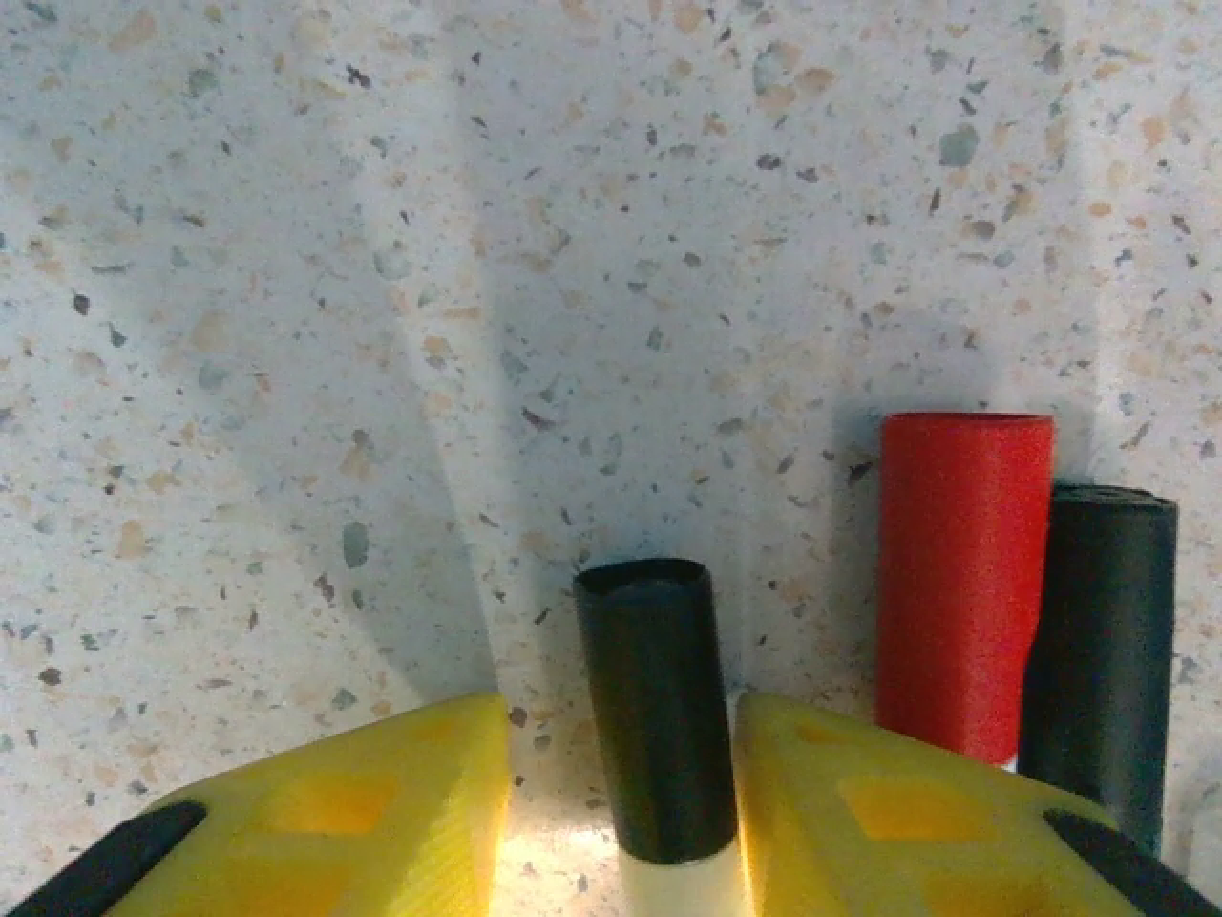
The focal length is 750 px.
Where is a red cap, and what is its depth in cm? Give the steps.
Position in the image: (963, 583)
Opposite edges: (877, 584), (1041, 590)
Span in pixels = sqrt((1041 - 877)^2 + (590 - 584)^2) = 164 px
Actual span: about 1.7 cm
Distance from the camera = focal length * actual span / span in pixels = 750 * 1.7 / 164 = 7.8 cm
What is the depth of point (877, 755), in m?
0.071
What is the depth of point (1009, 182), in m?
0.087
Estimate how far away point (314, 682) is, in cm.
9.2
